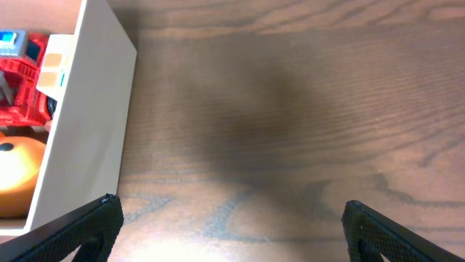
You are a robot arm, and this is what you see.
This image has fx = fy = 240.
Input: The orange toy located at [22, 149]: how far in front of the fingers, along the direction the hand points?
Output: 0.085 m
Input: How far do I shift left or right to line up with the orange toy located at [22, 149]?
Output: 0.162 m to the left
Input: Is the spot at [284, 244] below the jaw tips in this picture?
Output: yes
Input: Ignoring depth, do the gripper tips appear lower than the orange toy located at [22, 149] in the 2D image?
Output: yes
